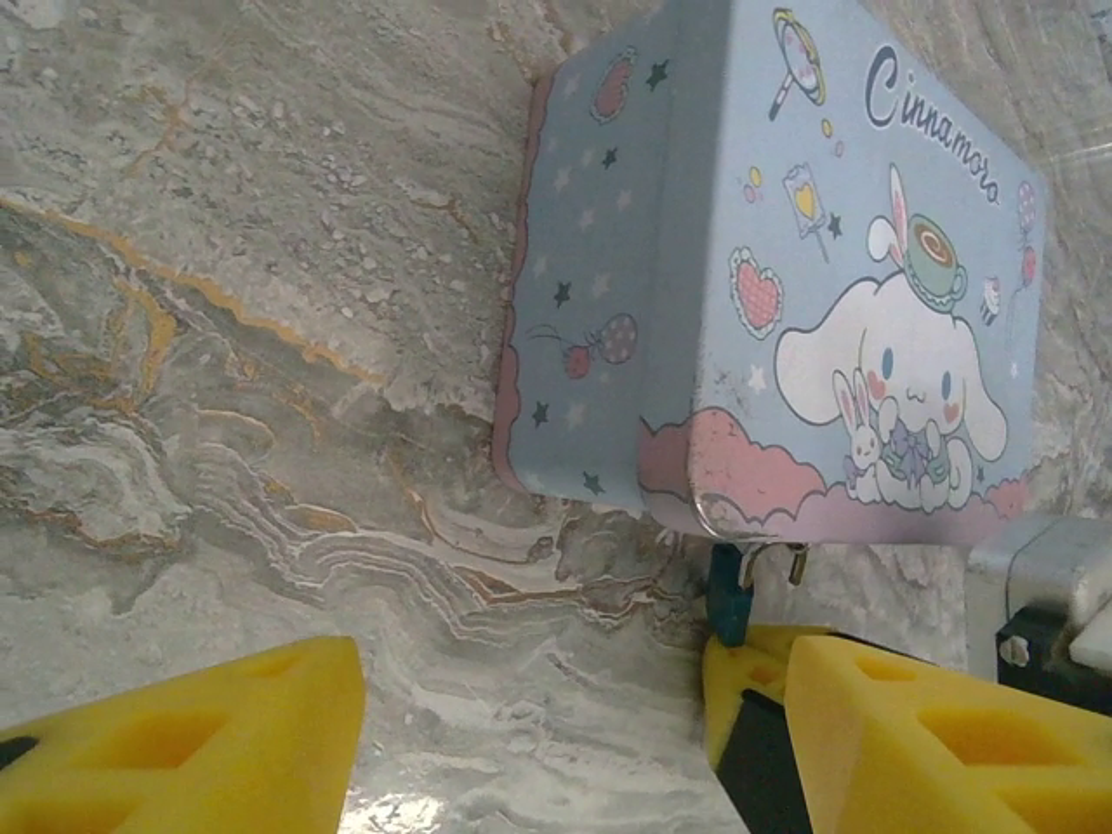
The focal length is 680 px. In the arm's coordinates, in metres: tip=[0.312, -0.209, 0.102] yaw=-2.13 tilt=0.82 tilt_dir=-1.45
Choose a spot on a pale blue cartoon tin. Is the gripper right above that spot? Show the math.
Pale blue cartoon tin: pixel (774, 317)
Spot straight below the gripper: (335, 576)
Gap right in the image ≈ 0.064 m
Gap up in the image ≈ 0.059 m
Image right, in the arm's axes = (cos(yaw), sin(yaw)) = (cos(-2.13), sin(-2.13)) = (-0.531, -0.848)
Image up, in the arm's axes = (-sin(yaw), cos(yaw)) = (0.848, -0.531)
Move = gap right × image right + gap up × image up = 0.064 × (-0.531, -0.848) + 0.059 × (0.848, -0.531) = (0.016, -0.086) m
Goal = tip + move = (0.312, -0.209) + (0.016, -0.086) = (0.328, -0.295) m
Length of the move = √(0.016² + (-0.086)²) = 0.087 m
Lined up (within 0.02 m)? 0.087 ≥ 0.02, so no
